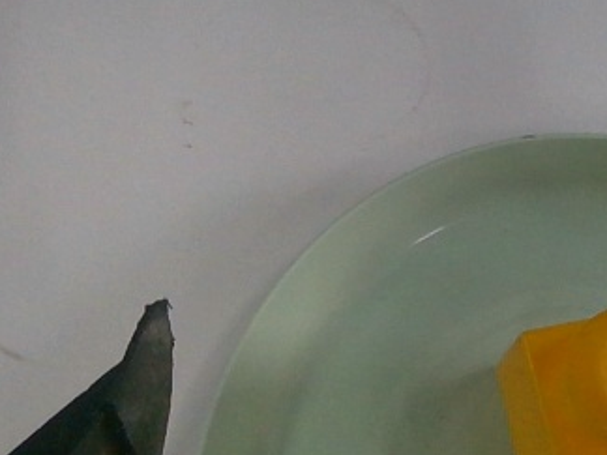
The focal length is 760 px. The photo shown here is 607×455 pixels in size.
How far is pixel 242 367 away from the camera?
177 mm

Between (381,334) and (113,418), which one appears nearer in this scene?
(113,418)

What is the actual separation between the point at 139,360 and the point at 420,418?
0.314ft

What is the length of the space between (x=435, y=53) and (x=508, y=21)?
0.03 meters

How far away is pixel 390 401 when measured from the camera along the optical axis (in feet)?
0.59

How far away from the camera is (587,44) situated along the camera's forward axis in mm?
222

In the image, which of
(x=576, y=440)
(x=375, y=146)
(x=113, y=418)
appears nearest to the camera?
(x=113, y=418)

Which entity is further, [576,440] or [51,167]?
[51,167]

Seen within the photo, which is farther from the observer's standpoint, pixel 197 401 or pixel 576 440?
pixel 197 401

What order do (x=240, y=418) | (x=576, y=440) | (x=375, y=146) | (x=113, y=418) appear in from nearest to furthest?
(x=113, y=418) < (x=576, y=440) < (x=240, y=418) < (x=375, y=146)

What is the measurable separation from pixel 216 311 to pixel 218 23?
0.304ft

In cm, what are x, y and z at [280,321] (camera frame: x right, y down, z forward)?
(-0.5, 2.2, 18.3)

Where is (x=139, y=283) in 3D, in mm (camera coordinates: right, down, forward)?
(-42, 15, 202)

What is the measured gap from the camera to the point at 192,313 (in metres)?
0.20

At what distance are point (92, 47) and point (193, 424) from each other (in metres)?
0.12

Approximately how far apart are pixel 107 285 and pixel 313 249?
57 millimetres

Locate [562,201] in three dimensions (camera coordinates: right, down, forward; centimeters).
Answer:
(6.9, -0.7, 19.3)

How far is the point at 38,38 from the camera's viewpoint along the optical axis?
23.8 centimetres

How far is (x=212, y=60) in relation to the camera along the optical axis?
229 millimetres

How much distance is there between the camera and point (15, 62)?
0.771 ft

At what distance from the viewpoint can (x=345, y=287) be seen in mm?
189

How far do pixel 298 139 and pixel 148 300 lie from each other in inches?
2.36

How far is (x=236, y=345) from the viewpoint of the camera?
0.582ft
